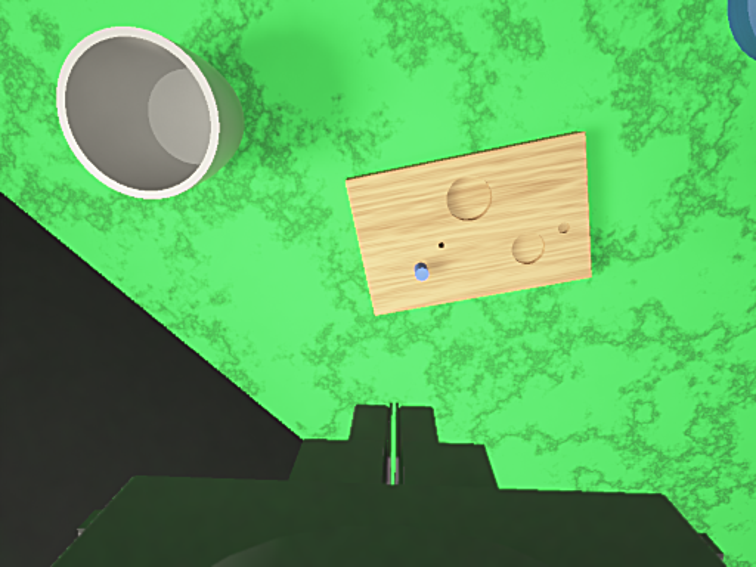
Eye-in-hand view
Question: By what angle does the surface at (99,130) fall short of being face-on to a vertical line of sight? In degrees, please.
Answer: 86°

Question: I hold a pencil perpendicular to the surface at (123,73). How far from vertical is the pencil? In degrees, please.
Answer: 83°

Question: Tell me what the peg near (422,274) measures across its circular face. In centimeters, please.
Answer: 1 centimeter

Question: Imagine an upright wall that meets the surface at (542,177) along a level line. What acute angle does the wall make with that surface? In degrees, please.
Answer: 90°

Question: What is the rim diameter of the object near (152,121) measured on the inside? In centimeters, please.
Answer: 8 centimeters

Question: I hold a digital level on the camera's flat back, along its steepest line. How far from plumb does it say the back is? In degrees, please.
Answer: 70°

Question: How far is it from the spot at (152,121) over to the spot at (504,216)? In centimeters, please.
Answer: 25 centimeters

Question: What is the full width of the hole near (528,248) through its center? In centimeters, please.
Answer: 2 centimeters

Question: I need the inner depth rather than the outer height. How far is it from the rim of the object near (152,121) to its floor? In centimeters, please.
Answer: 7 centimeters

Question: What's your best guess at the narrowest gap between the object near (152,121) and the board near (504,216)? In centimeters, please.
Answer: 7 centimeters

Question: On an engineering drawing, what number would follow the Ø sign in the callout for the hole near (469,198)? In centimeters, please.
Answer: 3 centimeters

